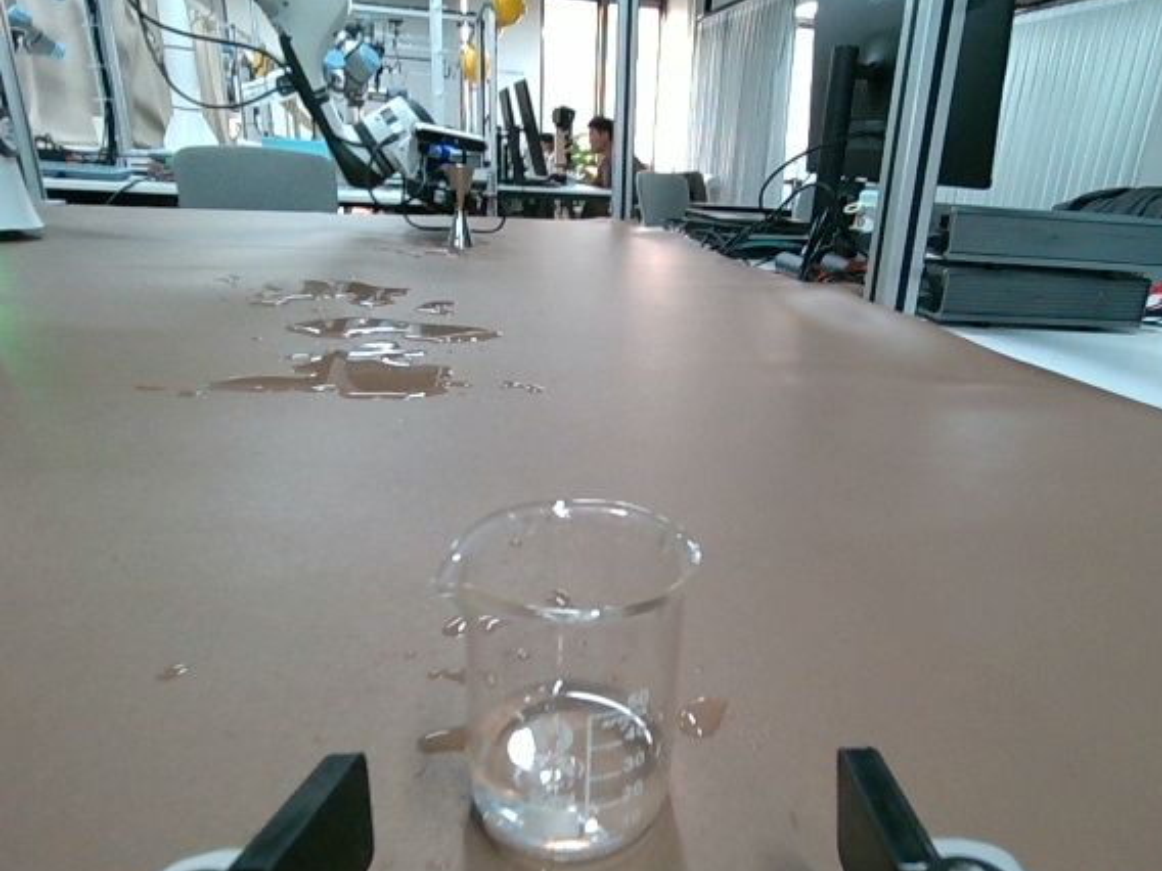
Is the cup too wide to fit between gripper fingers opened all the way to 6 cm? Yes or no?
No
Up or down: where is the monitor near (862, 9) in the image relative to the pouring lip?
Up
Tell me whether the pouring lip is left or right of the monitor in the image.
Left
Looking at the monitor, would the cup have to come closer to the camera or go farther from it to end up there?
Farther
